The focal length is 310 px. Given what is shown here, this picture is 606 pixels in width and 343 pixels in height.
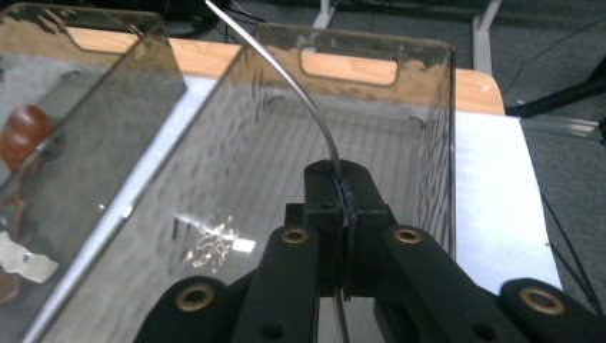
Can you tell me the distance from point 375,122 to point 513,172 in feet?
0.39

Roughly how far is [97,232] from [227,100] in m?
0.14

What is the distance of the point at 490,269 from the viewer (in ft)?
0.67

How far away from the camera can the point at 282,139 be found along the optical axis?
276 mm

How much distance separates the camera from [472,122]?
28.3 cm

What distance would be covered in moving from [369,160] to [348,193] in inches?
7.05

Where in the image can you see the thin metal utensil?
[297,87]

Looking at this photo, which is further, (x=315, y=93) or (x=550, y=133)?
(x=550, y=133)

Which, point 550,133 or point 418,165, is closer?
point 418,165

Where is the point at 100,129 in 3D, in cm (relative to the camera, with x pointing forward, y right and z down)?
(22.2, -14.5, -3.0)

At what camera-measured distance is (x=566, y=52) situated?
134.5cm

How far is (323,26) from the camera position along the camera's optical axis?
1.51 m

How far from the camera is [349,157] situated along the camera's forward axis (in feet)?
0.86

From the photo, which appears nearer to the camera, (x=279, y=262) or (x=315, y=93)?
(x=279, y=262)

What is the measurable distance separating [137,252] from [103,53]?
0.26 m

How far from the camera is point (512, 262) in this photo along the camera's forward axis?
0.680 ft

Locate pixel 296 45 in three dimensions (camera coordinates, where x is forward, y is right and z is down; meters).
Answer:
(0.258, -0.005, -0.105)

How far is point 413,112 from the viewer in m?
0.28
